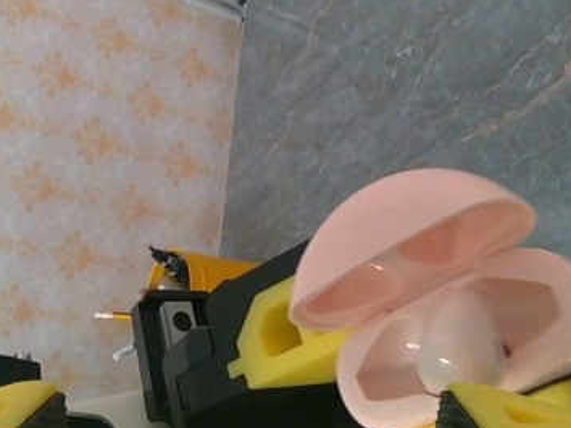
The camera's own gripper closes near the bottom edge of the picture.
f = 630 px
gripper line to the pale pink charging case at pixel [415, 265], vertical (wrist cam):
0.8 cm up
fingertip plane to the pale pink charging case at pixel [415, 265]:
2.6 cm
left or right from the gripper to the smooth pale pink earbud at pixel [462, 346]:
right
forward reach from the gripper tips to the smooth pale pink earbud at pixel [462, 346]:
1.5 cm
